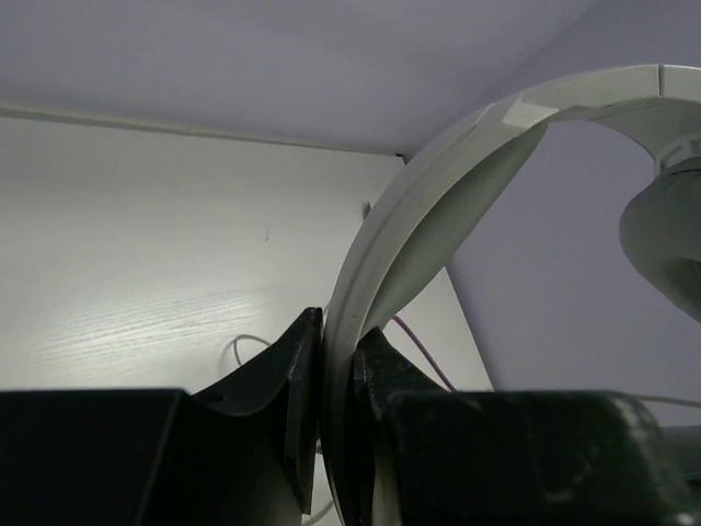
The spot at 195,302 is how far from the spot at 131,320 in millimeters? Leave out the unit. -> 87
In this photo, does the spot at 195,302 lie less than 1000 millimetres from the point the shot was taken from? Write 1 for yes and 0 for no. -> 1
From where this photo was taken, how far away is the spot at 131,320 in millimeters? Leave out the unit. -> 546
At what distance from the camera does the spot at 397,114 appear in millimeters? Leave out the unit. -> 891
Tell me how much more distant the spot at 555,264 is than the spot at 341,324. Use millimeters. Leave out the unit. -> 734
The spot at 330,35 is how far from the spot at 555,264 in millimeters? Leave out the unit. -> 589
